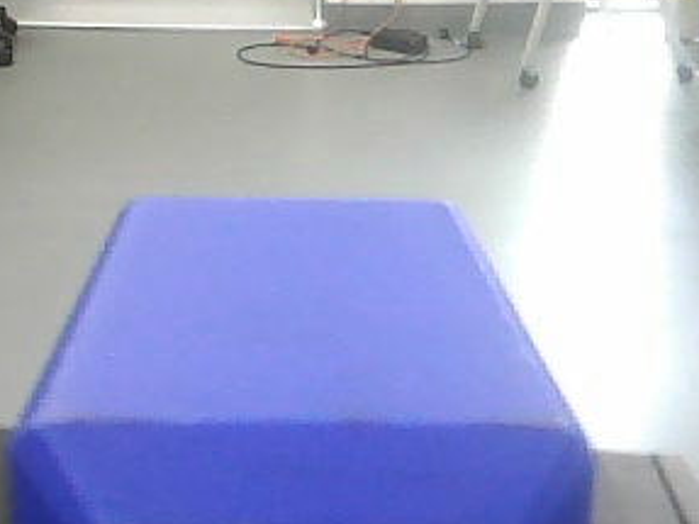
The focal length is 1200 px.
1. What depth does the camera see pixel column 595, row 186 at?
Around 2.88m
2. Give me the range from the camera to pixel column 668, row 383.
Around 2.12m
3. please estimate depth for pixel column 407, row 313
Around 0.10m
